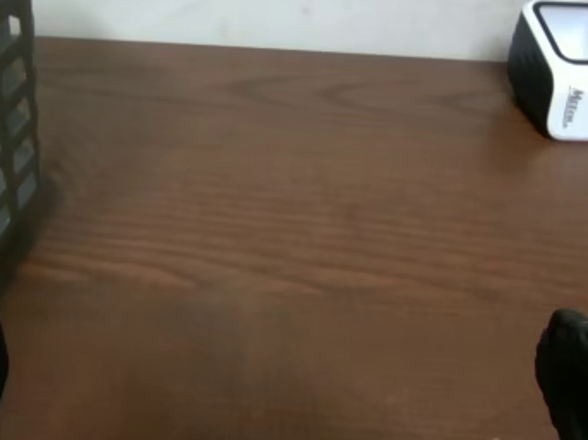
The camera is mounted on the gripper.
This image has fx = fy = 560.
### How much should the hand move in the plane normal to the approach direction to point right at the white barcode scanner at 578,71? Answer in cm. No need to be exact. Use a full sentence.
Move the gripper 24 cm to the right and 7 cm down.

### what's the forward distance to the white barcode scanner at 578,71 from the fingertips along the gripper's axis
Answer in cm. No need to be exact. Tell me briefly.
I'd say 35 cm.

